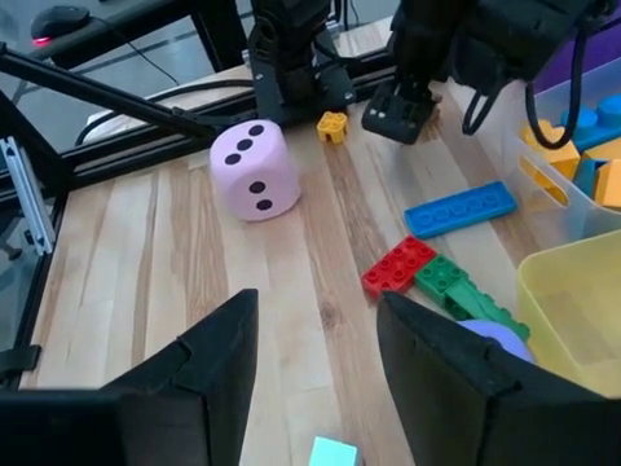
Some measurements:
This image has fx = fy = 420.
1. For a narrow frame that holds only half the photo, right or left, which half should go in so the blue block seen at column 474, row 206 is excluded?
left
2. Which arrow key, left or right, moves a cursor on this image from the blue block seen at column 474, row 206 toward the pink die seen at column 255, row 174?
left
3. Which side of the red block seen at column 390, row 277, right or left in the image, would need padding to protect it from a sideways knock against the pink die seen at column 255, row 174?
left
